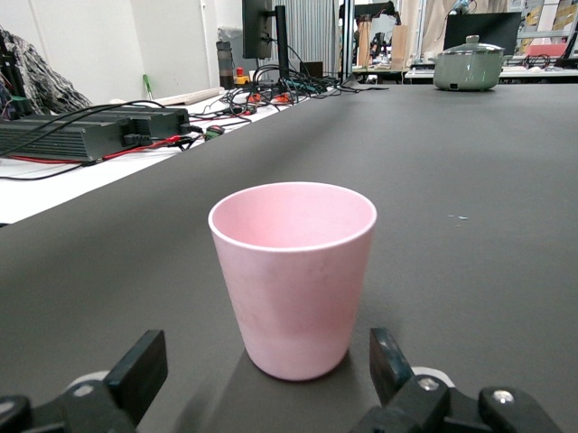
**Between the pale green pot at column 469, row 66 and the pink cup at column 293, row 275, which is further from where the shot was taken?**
The pale green pot

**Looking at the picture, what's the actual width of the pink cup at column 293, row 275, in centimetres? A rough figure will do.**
7 cm

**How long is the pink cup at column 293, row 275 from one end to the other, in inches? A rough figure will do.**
4 in

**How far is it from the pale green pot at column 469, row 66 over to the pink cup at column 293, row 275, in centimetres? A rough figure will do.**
147 cm

